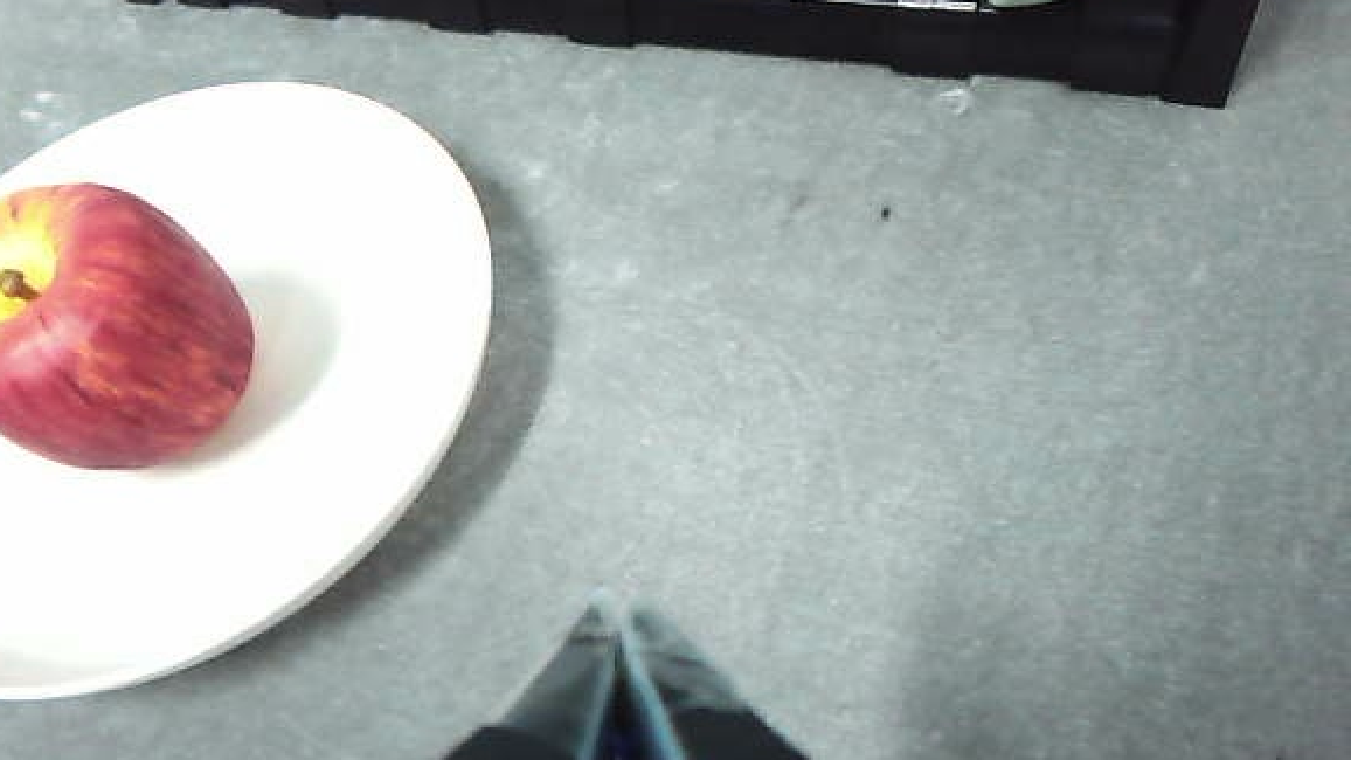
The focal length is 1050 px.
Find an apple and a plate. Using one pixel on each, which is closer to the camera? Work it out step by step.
Apple: pixel (92, 333), depth: about 24.4 cm
Plate: pixel (24, 578), depth: about 27.6 cm
Compare the depths: 24.4 < 27.6
Answer: apple
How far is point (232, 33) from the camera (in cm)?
40.0
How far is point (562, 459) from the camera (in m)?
0.275
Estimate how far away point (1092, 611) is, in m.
0.228
